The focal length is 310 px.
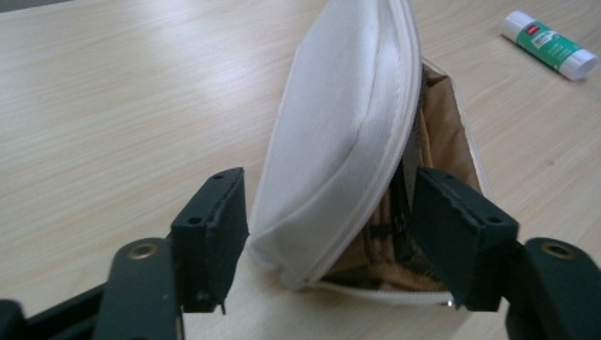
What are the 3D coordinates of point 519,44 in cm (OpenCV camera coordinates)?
(24.2, -13.9, 33.8)

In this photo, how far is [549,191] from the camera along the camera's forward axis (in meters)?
0.216

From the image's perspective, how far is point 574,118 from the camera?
10.49 inches

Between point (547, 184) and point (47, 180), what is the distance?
1.145 ft

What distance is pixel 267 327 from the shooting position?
15.7cm

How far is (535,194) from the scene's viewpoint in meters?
0.215

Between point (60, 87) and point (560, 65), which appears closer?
point (60, 87)

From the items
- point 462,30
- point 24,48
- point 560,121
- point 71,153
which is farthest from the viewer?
point 462,30

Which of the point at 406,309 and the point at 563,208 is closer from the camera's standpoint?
the point at 406,309

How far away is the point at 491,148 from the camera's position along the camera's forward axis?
24.1 centimetres

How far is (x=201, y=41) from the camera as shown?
1.044 feet

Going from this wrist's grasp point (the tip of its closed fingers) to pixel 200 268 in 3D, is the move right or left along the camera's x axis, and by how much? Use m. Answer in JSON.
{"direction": "left", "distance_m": 0.032}

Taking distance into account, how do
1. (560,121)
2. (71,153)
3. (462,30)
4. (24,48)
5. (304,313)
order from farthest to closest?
1. (462,30)
2. (24,48)
3. (560,121)
4. (71,153)
5. (304,313)

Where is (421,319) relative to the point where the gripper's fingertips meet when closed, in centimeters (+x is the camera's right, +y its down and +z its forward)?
(5.4, 7.1, 4.8)

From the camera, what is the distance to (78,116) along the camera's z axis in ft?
0.798

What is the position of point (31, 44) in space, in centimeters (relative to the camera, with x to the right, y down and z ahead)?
(-26.7, -12.5, 30.3)

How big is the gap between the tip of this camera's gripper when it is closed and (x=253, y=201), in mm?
97

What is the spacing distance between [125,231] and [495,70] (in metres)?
0.354

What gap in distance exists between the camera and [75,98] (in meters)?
0.257

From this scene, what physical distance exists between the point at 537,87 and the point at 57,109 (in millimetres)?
428

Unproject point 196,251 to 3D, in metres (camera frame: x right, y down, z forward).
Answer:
(-0.024, 0.018, 0.070)

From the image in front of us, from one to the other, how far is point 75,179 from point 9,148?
6.4 centimetres

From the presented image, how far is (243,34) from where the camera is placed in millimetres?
331

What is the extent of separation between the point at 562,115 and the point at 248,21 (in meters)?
0.323

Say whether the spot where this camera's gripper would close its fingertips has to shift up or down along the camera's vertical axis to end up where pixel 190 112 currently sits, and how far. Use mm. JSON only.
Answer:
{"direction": "up", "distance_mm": 55}

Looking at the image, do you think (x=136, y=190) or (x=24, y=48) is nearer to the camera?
(x=136, y=190)

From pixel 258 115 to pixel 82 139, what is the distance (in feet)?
0.434
